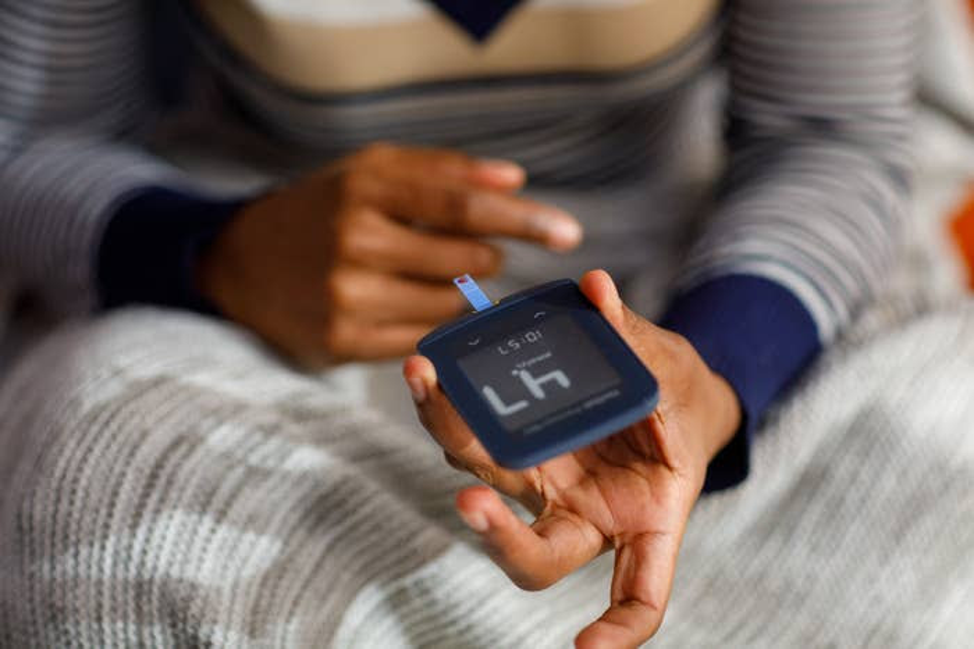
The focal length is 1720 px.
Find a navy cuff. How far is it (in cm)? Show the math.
Position in the image: (746, 353)
Edges: (740, 481), (746, 275)
Size in the image = √((746 - 740)² + (481 - 275)²) = 206 px
True size ≈ 8.3 cm
Distance = focal length · true size / size in the image = 1720 · 8.3 / 206 = 69.3 cm
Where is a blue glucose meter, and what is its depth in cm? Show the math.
Position in the image: (537, 373)
Edges: (420, 342), (654, 403)
Size in the image = √((654 - 420)² + (403 - 342)²) = 242 px
True size ≈ 8.1 cm
Distance = focal length · true size / size in the image = 1720 · 8.1 / 242 = 57.6 cm
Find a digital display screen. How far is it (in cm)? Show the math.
Position in the image: (541, 375)
Edges: (470, 381), (614, 370)
Size in the image = √((614 - 470)² + (381 - 370)²) = 144 px
True size ≈ 4.8 cm
Distance = focal length · true size / size in the image = 1720 · 4.8 / 144 = 57.3 cm
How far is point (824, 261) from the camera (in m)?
0.740
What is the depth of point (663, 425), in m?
0.588
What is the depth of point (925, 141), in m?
0.919
